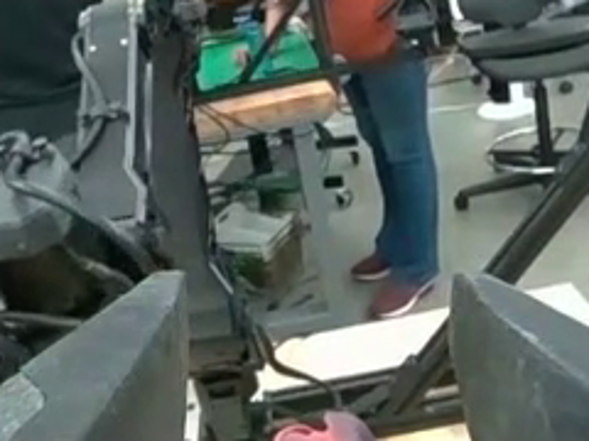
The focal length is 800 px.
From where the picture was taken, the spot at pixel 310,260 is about 111 in away.
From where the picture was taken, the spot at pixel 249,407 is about 28 in away.
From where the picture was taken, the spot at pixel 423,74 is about 84 in away.
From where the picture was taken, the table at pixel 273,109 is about 75 in away.
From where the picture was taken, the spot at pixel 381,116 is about 86 in away.
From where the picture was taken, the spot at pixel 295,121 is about 75 in away.
